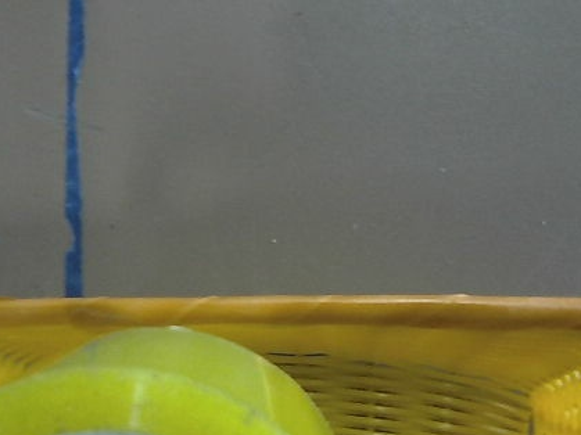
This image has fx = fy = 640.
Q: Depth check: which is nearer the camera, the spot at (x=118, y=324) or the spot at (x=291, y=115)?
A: spot at (x=118, y=324)
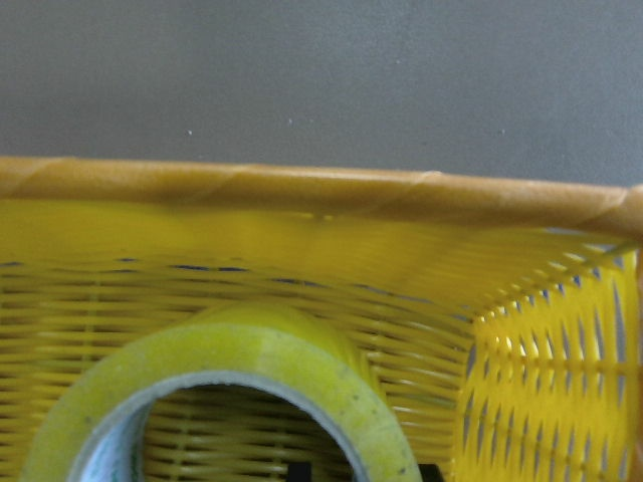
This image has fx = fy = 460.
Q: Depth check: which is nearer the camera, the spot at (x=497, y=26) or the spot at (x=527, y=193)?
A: spot at (x=527, y=193)
